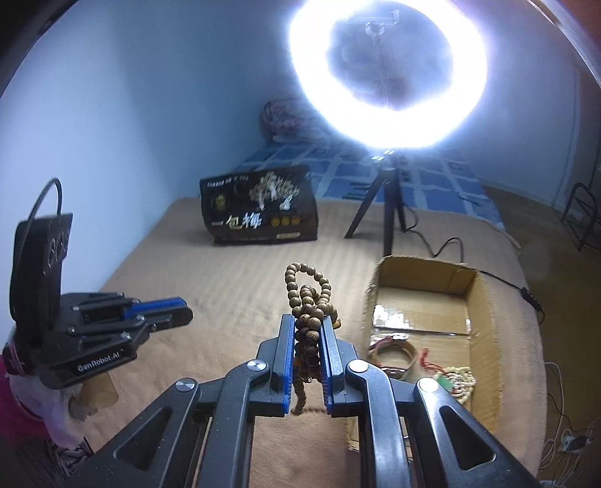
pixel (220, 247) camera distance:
19 inches
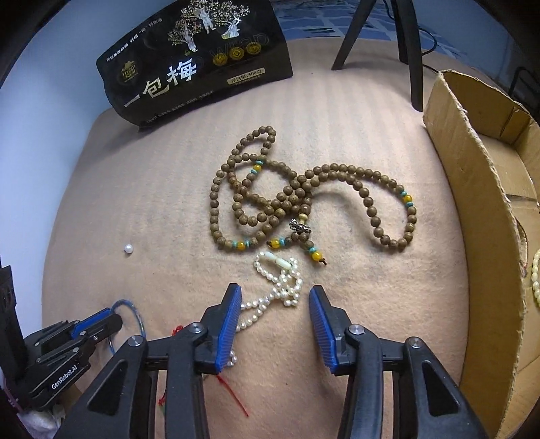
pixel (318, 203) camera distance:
5 inches
